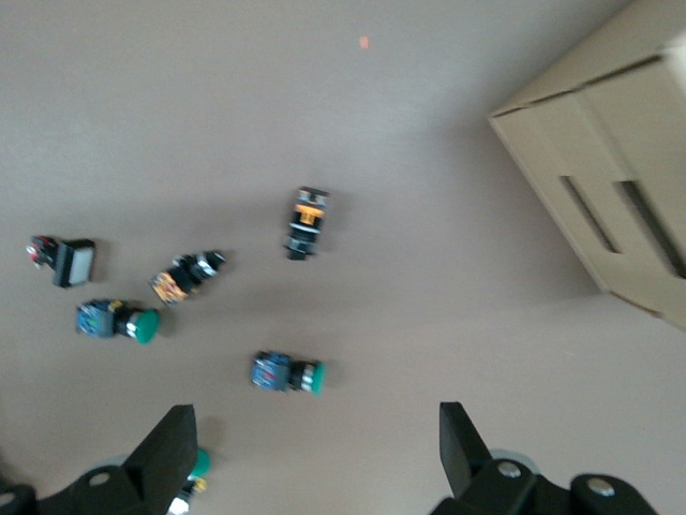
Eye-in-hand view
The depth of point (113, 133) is 431 millimeters.
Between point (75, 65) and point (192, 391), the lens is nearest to point (75, 65).
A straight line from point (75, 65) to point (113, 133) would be 73 millimeters long.
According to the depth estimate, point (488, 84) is 418 millimeters from the camera.
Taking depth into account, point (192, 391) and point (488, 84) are 477 millimeters apart.
